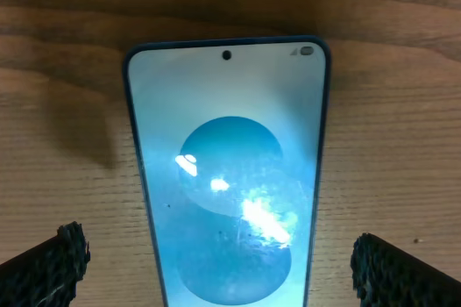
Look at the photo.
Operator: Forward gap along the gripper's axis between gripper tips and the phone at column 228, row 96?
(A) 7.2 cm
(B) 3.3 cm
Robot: (B) 3.3 cm
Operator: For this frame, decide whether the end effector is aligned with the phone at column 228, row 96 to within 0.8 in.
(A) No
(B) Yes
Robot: (A) No
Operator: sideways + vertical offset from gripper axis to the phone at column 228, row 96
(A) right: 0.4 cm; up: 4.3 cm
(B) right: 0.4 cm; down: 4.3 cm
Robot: (A) right: 0.4 cm; up: 4.3 cm
